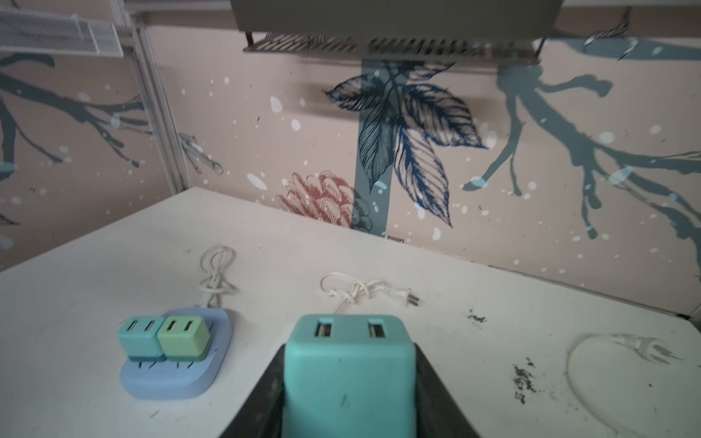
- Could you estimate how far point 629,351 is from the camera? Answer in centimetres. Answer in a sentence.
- Along the camera's viewing axis, point 629,351 is 35.5 centimetres out.
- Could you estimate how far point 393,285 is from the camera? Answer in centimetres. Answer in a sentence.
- Along the camera's viewing axis, point 393,285 is 44.1 centimetres out.
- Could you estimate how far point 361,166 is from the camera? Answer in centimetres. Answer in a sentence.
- Along the camera's viewing axis, point 361,166 is 55.4 centimetres out.
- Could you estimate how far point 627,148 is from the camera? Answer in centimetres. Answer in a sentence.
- Along the camera's viewing axis, point 627,148 is 37.9 centimetres out.
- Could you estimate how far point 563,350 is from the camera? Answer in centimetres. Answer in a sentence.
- Along the camera's viewing axis, point 563,350 is 35.2 centimetres out.
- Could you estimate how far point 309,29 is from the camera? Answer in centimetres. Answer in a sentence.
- Along the camera's viewing axis, point 309,29 is 31.6 centimetres out.
